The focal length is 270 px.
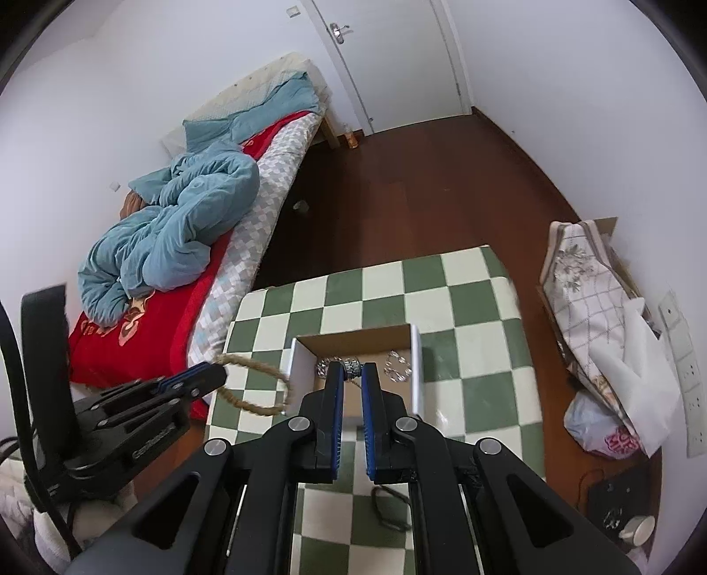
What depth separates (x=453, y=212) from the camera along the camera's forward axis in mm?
1162

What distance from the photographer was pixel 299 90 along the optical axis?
1.478 metres

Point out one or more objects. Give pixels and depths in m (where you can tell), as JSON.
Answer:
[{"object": "black bracelet", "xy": [389, 509]}, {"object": "box", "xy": [303, 367], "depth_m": 0.404}, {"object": "thin silver chain", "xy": [351, 366]}]

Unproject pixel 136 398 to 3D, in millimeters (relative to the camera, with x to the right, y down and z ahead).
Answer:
(-167, 76, 152)

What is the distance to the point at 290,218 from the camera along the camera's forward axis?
1.610 meters

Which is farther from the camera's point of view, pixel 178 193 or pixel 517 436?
pixel 178 193

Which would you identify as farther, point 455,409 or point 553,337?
point 553,337

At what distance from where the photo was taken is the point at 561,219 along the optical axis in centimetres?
92.0

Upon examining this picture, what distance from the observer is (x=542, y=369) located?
26.30 inches

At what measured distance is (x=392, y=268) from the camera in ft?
1.652

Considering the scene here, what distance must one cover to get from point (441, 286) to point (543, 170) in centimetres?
117.0

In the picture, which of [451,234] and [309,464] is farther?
[451,234]

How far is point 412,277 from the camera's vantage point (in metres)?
0.477

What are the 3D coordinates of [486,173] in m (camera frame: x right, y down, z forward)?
(0.736, -0.695, 1.243)

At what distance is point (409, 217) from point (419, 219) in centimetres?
5.1

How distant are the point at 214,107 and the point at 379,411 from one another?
2.540 metres

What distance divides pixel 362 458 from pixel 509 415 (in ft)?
0.686

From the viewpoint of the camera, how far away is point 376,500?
0.955 feet
